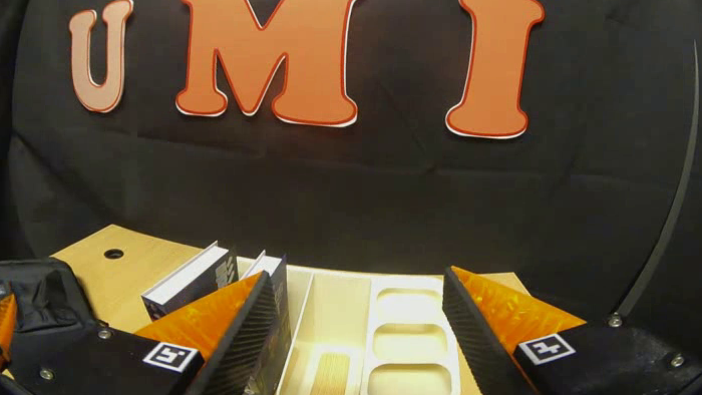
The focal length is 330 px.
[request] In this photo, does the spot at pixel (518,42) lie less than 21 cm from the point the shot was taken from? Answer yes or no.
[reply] no
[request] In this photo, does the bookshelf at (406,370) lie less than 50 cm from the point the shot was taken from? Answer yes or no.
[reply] yes
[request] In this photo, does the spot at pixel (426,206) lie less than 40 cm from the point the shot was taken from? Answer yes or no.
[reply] no
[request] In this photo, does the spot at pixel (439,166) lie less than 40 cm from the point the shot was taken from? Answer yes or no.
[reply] no
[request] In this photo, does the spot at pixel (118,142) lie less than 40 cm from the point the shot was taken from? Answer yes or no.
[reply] no
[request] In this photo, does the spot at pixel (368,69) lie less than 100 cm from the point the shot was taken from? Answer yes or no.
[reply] yes
